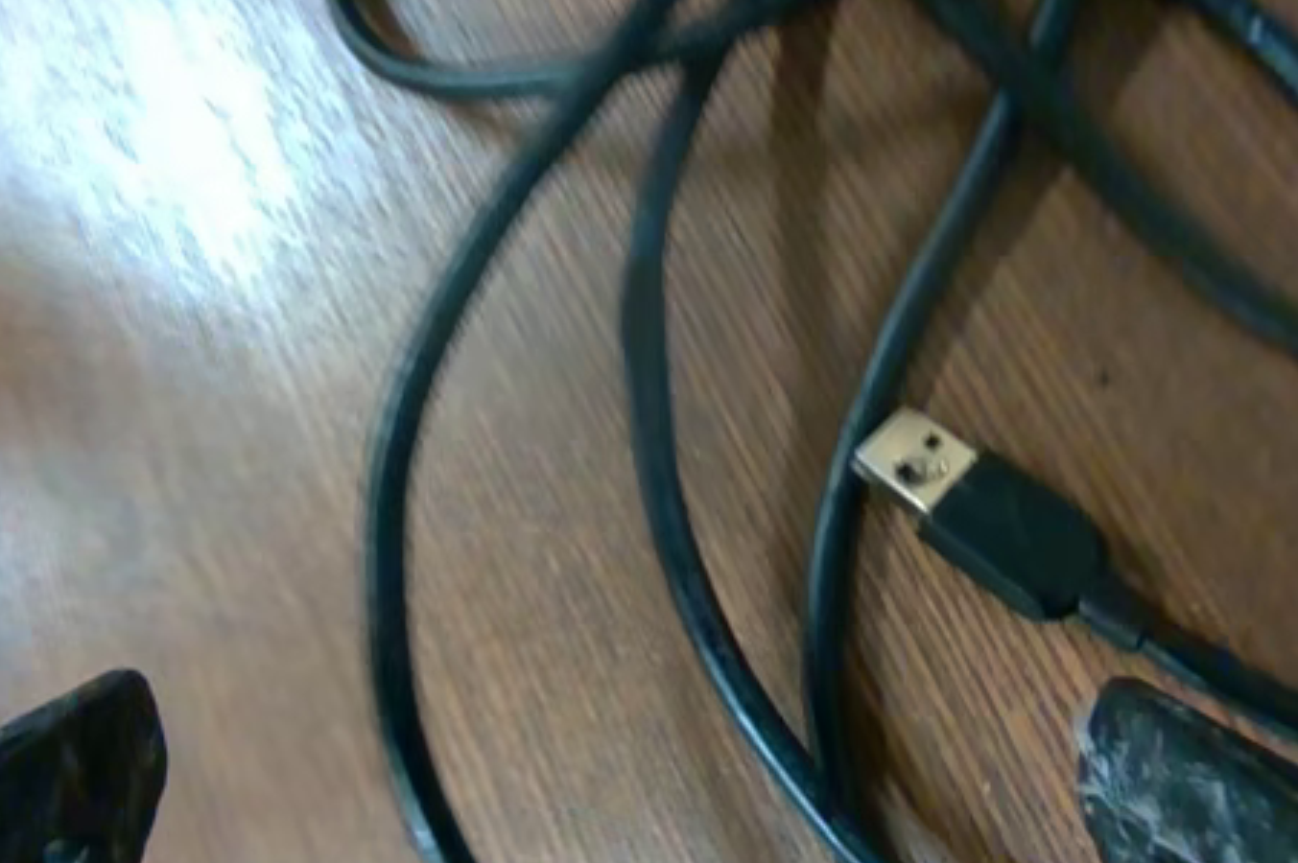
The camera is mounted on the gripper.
Q: Planning a pinch grasp on the USB plug near (1011, 533): how wide is it?
A: roughly 0.6 in
